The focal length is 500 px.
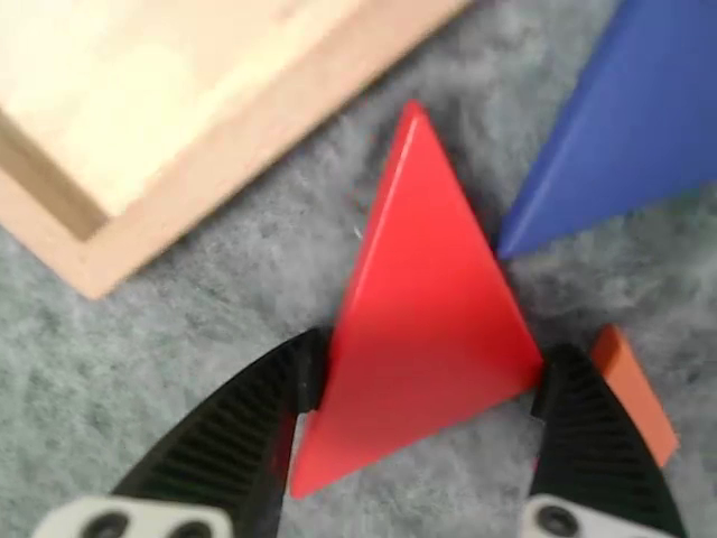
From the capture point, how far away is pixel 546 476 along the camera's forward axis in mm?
82

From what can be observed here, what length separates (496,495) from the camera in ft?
0.45

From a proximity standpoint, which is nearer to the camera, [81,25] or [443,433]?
[81,25]

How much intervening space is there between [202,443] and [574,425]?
0.216 feet

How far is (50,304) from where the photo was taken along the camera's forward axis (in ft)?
0.37

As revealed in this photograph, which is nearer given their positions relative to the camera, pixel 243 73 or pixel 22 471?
pixel 243 73

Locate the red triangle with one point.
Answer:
(425, 303)

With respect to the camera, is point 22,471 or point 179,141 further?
point 22,471

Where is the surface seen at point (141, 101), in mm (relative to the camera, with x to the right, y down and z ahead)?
(-41, -30, 91)

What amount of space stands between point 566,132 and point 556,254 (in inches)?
1.01

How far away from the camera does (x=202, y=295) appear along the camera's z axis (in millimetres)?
112

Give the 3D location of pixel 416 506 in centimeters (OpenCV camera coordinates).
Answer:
(1.3, 6.5, 14.0)

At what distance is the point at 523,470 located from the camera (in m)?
0.13

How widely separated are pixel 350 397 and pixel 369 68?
0.07 m

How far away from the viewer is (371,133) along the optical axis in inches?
3.71

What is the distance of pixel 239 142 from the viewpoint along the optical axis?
8.8cm

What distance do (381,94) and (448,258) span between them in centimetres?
3.2

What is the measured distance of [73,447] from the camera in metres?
0.13
